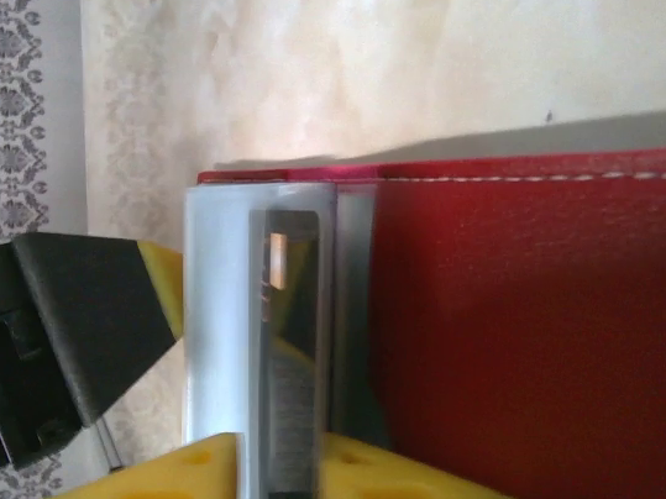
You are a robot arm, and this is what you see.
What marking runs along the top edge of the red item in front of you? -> A line of pale stitching
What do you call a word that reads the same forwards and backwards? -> A palindrome
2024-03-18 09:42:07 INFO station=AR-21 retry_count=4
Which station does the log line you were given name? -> The log line names station AR-21.
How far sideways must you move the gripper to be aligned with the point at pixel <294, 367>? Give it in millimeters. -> right 3
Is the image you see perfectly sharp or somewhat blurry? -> Somewhat blurry
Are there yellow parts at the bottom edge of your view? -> Yes, there are.
